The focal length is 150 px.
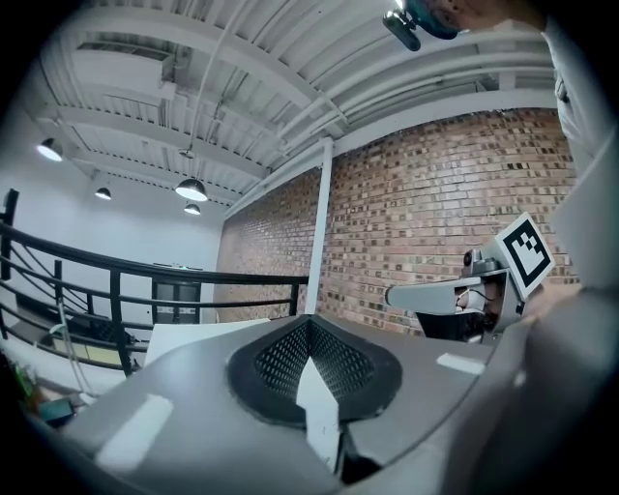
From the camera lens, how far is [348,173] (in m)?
1.40

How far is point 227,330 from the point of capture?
597 mm

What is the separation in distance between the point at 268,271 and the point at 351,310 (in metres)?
1.46

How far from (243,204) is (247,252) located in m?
1.64

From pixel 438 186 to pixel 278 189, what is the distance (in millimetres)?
2302

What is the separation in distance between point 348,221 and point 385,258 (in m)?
0.48

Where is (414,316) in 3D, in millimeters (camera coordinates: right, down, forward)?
(701, 481, 786)

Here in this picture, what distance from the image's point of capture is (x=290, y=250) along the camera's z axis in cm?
187.9

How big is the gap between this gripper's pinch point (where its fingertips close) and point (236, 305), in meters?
1.12

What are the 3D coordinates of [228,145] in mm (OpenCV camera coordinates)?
(-1474, -1828, 2199)

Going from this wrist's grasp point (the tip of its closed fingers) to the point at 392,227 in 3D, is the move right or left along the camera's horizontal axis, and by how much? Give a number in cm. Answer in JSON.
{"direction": "right", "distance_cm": 62.4}

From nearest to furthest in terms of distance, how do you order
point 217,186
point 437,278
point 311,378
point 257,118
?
1. point 311,378
2. point 437,278
3. point 257,118
4. point 217,186

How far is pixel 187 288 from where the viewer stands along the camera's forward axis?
4767mm

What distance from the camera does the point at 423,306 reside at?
11.3cm

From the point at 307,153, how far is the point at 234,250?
3151 mm

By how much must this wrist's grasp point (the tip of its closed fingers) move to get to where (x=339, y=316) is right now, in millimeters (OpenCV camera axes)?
(266, 582, 1077)

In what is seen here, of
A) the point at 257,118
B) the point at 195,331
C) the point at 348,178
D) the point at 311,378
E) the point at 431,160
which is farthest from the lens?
the point at 257,118

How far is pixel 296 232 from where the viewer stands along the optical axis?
185.4 centimetres

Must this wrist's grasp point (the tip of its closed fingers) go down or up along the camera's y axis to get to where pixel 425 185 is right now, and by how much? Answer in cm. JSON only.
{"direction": "up", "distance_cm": 48.7}

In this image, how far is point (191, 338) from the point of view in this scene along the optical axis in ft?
1.44

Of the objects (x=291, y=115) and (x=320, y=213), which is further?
(x=291, y=115)

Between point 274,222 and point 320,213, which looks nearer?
point 320,213

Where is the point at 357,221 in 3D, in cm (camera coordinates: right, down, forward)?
(43.0, -19.8, 124.4)

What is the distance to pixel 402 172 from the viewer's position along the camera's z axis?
3.253 feet

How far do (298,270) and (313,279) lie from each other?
461mm

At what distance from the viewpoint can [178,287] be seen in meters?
4.52

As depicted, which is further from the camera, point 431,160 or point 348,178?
point 348,178
